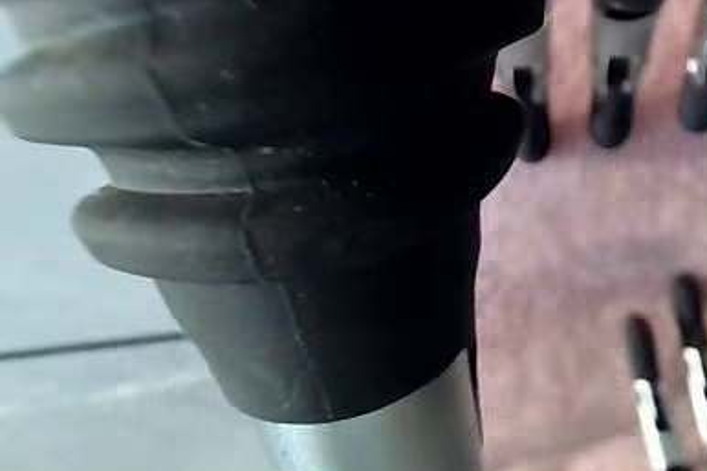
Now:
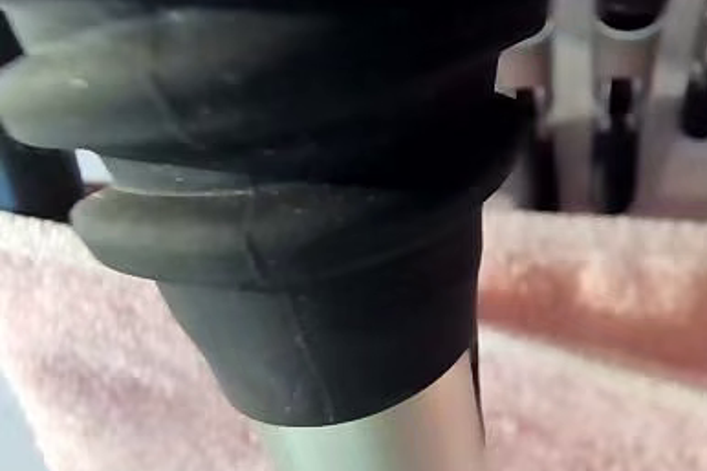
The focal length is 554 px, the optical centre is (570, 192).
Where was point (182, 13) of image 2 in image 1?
on the gripper
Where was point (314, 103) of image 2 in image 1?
on the gripper
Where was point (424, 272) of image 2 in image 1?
on the gripper
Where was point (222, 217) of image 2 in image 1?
on the gripper
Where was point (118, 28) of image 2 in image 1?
on the gripper
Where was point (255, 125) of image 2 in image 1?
on the gripper
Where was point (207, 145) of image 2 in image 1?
on the gripper
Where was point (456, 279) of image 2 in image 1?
on the gripper
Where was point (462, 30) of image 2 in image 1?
on the gripper
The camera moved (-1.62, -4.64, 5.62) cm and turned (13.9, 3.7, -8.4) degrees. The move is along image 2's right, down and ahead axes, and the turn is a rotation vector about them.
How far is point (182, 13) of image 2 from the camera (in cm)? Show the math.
In image 1: it moves with the camera, so can't triangulate
Depth by eye: about 4.5 cm
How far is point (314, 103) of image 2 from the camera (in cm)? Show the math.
In image 1: it moves with the camera, so can't triangulate
Depth by eye: about 5.2 cm
